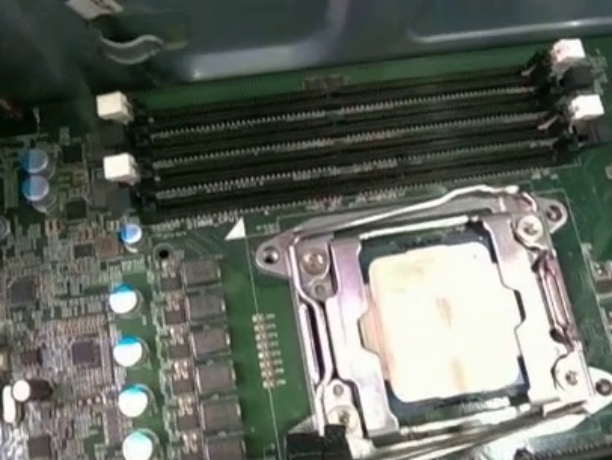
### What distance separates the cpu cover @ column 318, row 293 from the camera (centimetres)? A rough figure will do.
About 18 cm.

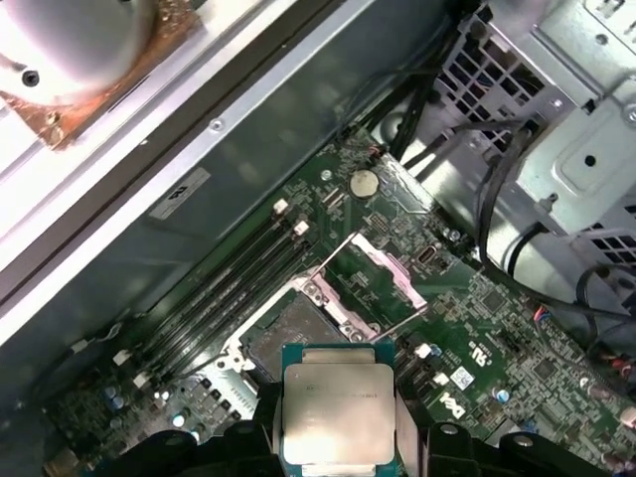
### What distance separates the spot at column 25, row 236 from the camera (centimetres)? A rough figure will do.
About 30 cm.

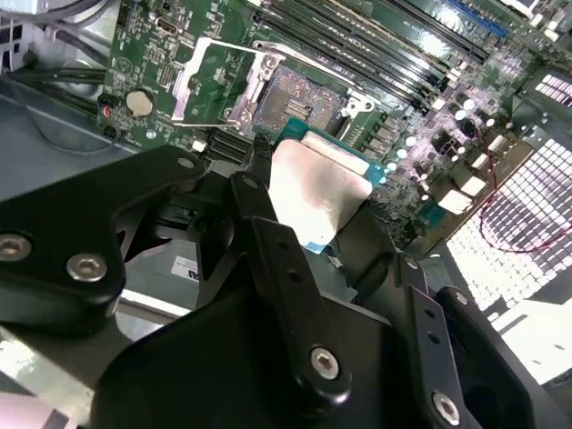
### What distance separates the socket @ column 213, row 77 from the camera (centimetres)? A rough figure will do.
About 27 cm.

